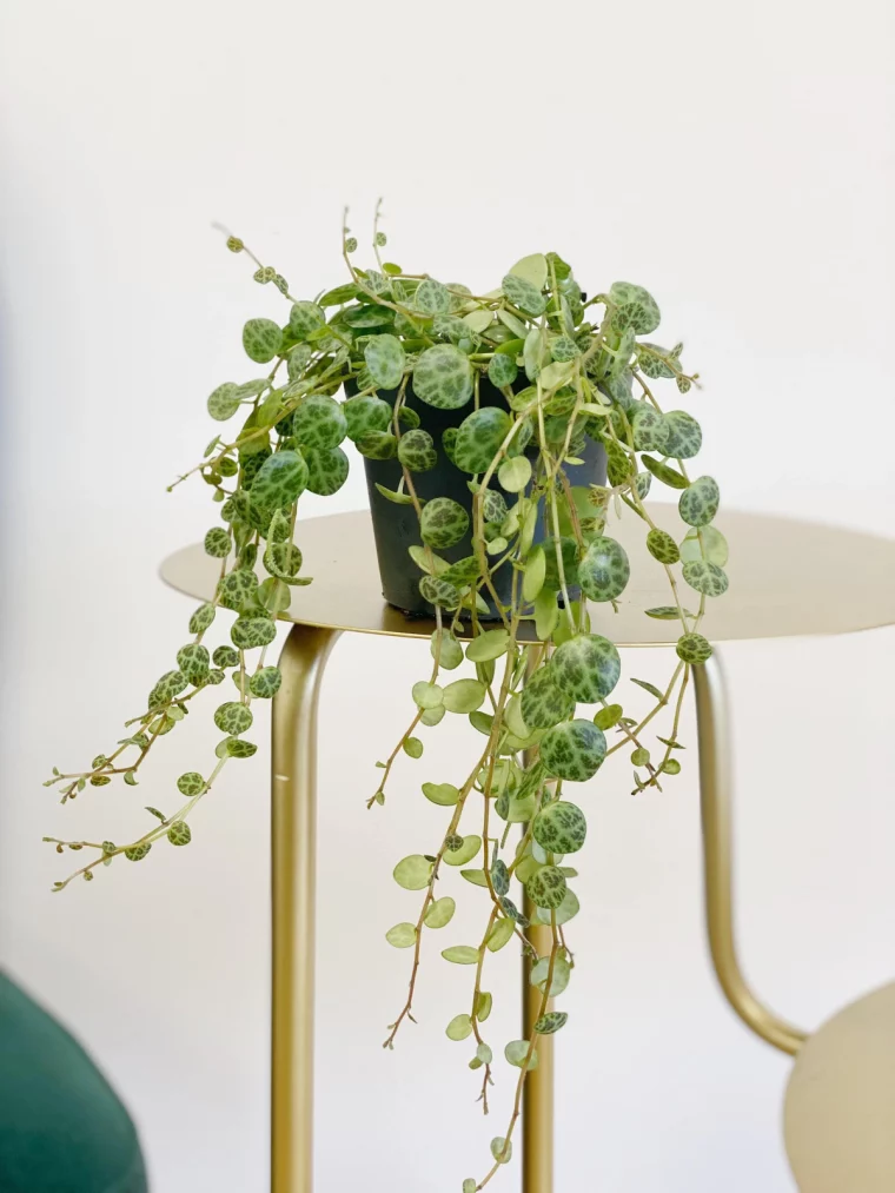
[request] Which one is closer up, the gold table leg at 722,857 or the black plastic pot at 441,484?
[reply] black plastic pot
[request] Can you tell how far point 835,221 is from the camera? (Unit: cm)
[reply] 112.5
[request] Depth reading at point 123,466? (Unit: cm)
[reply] 114.0
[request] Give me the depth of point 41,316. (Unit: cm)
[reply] 111.5
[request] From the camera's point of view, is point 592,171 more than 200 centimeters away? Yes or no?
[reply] No.
